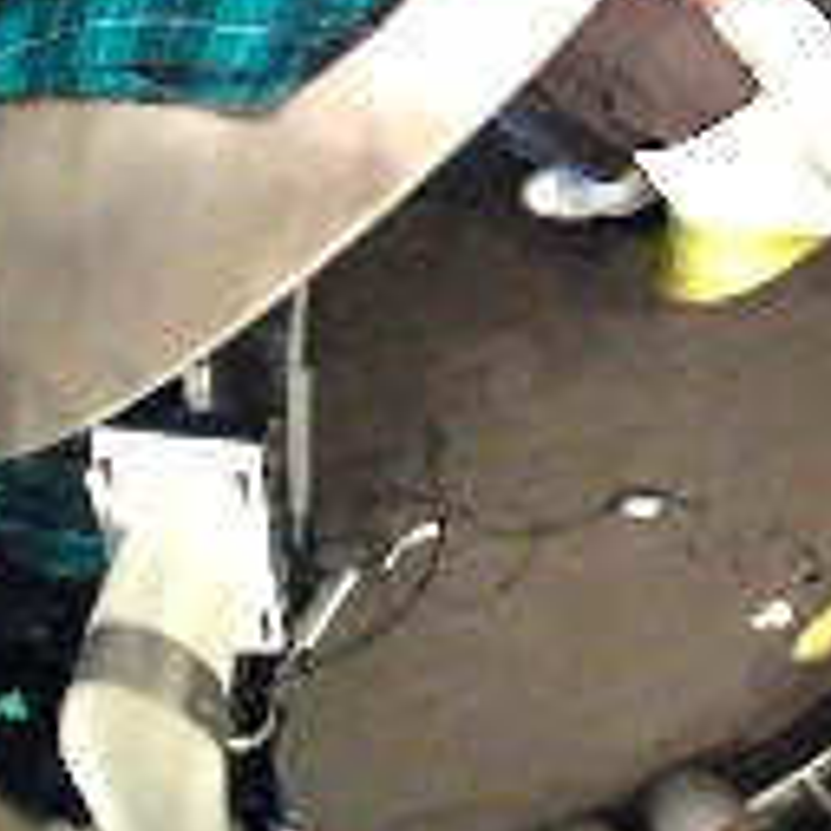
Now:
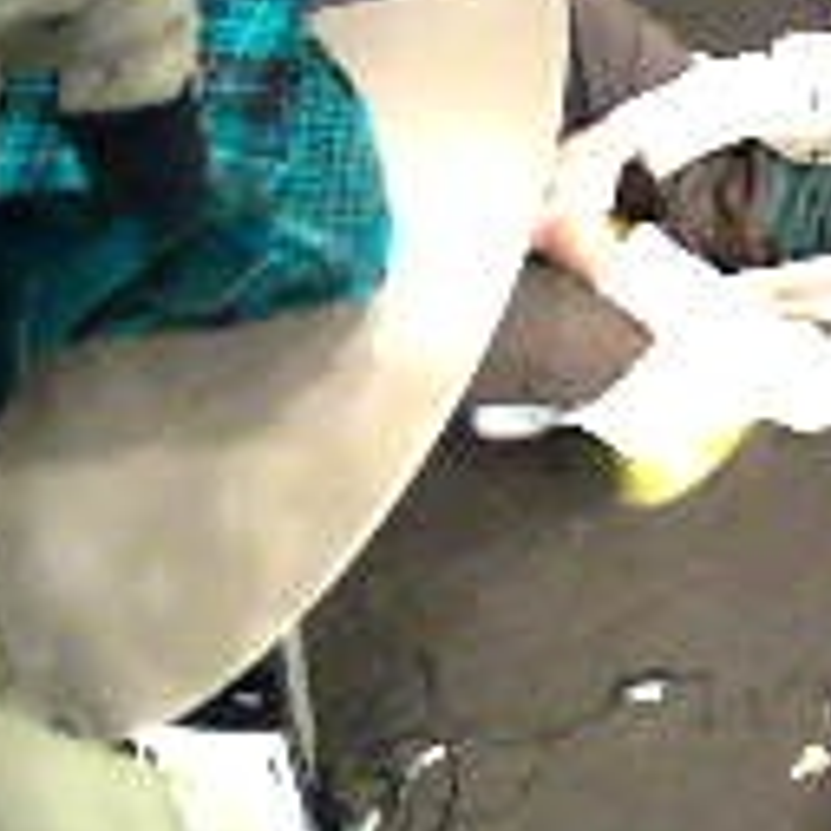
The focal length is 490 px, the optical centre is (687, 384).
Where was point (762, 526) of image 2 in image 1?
[789, 372]
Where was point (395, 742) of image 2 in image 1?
[389, 513]
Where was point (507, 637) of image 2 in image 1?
[518, 425]
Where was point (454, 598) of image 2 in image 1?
[473, 375]
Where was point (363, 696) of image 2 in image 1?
[364, 461]
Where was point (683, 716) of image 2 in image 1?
[668, 540]
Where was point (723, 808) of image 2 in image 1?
[684, 638]
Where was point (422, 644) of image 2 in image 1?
[433, 416]
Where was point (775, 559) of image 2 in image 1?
[794, 408]
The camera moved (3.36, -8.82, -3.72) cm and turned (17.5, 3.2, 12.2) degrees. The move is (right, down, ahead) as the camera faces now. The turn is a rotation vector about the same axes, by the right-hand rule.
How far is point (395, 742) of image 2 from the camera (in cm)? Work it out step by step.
Same point in image 1: (389, 513)
Lens distortion: too large to triangulate
Depth ≈ 85.2 cm
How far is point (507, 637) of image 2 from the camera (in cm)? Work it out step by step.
Same point in image 1: (518, 425)
Lens distortion: too large to triangulate
Depth ≈ 102.9 cm
